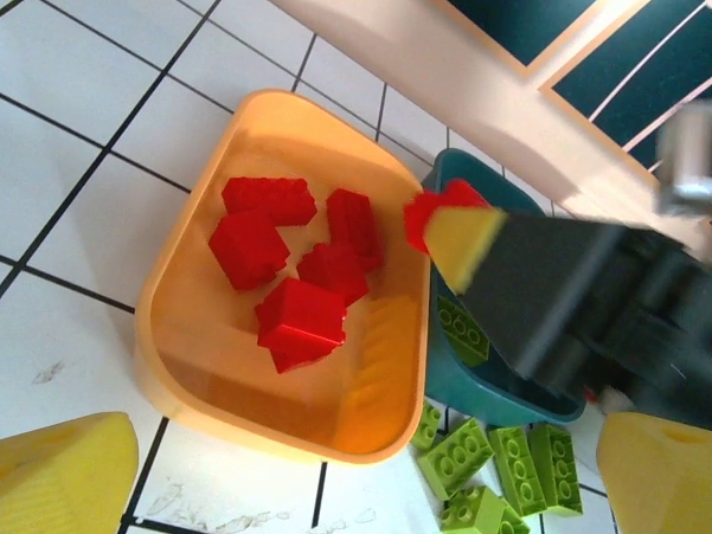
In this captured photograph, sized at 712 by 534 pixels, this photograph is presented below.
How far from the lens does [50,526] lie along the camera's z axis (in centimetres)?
7.1

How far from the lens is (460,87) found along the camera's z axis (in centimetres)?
57.0

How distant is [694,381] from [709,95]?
0.555m

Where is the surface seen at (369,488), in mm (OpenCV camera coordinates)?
(8, 141, 299)

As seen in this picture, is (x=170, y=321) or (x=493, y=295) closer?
(x=493, y=295)

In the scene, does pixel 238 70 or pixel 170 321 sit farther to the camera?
pixel 238 70

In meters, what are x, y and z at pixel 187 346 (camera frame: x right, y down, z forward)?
(-0.098, 0.046, 0.274)

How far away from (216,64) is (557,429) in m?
0.435

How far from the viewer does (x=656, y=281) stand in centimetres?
14.4

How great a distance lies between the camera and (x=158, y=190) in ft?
1.039

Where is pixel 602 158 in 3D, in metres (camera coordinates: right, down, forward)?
(0.332, -0.147, 0.624)

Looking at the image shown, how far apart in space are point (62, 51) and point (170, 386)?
0.272m

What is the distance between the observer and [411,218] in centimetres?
21.0

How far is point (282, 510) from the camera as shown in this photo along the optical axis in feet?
0.859

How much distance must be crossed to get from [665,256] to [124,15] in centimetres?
41.7

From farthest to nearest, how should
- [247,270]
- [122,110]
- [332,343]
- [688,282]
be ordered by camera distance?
1. [122,110]
2. [247,270]
3. [332,343]
4. [688,282]

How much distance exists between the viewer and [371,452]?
0.237m

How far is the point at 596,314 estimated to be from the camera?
0.499 ft

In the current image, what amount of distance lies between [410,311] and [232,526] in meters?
0.163

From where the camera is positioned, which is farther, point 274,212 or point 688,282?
point 274,212

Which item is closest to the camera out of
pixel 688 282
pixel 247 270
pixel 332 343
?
pixel 688 282

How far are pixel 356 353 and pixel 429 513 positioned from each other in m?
0.117

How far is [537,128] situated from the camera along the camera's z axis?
1.971 ft
